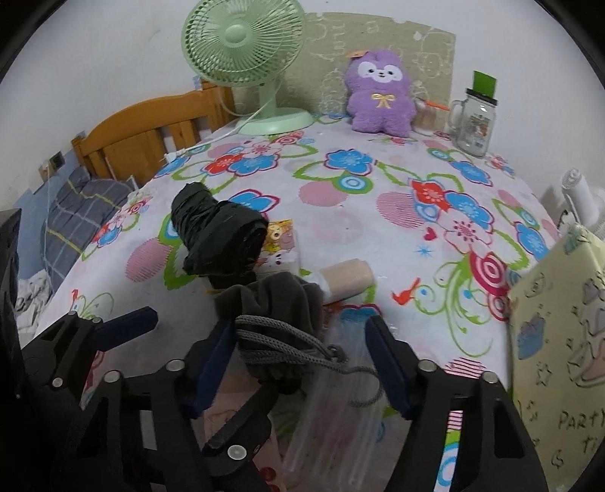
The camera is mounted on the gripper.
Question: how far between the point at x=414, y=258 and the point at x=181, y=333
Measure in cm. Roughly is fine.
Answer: 19 centimetres

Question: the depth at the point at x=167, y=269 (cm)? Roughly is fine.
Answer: 19 centimetres

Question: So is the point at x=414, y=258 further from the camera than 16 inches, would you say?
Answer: no

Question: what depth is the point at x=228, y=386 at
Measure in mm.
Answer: 120 millimetres

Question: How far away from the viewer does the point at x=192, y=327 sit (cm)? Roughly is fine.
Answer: 15 centimetres

